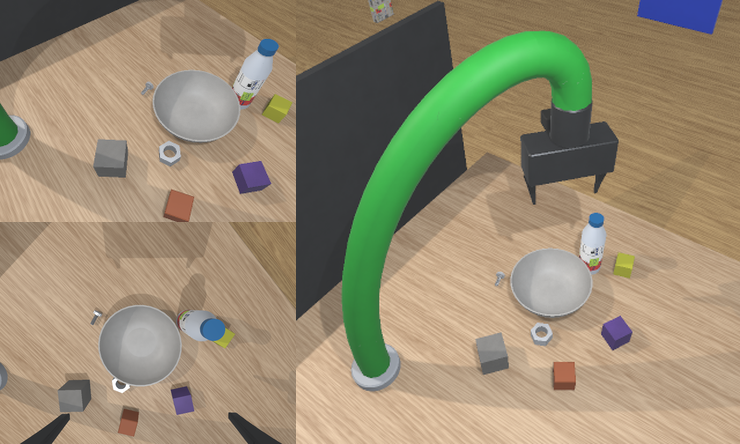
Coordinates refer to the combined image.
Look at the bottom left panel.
The cube at (129,422) sits 30.8 centimetres from the gripper's fingertips.
Centering the claw on the bottle at (199,325) means moving it 7.5 centimetres to the right and 5.2 centimetres up.
Along the gripper's pointing direction, the block at (182,401) lies ahead of the fingertips by 24.1 centimetres.
Compared with the fingertips, the block at (182,401) sits off to the side by 7.6 centimetres to the right.
Along where the gripper points, the separation between its tips and the bottle at (199,325) is 13.5 centimetres.
